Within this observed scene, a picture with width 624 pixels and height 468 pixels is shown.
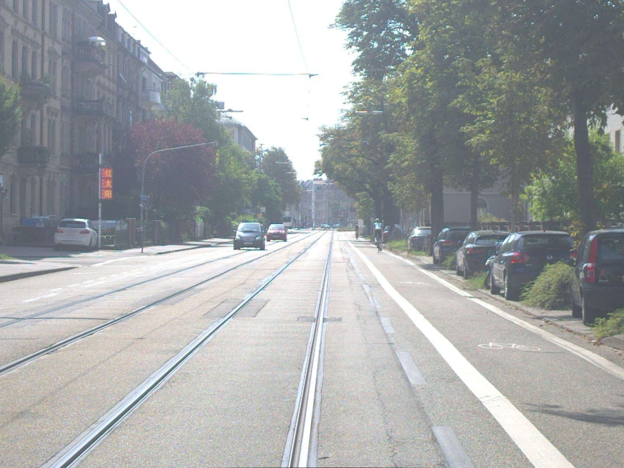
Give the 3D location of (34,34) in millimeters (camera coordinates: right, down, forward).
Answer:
(-15237, -10874, 73275)

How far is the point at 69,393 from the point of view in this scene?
11.9 meters

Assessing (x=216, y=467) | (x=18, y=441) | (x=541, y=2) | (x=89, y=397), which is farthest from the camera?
(x=541, y=2)

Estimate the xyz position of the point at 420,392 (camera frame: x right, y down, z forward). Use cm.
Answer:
(100, 145, 1231)

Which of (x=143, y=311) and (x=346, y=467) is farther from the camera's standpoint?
(x=143, y=311)

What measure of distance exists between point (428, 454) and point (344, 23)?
50.4 m

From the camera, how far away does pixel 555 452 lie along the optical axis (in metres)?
9.22

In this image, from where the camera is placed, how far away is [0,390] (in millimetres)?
12062

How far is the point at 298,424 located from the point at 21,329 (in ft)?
28.7

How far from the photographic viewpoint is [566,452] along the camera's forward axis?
9425 mm

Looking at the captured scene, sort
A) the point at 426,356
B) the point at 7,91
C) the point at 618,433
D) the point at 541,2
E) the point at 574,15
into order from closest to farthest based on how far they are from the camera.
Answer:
the point at 618,433 → the point at 426,356 → the point at 574,15 → the point at 541,2 → the point at 7,91

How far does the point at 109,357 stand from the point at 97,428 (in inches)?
191

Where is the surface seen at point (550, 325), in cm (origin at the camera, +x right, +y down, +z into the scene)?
(394, 149, 2206)

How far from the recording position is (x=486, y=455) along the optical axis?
902 cm

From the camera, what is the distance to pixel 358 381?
13012mm

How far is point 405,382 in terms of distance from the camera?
1307 centimetres

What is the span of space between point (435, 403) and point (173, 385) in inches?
104

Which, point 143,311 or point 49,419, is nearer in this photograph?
point 49,419

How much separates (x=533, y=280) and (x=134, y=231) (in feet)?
149

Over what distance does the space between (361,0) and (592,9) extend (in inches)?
1286

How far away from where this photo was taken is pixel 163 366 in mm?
14097

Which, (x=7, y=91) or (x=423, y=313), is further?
(x=7, y=91)

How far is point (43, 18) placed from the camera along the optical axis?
7580 centimetres
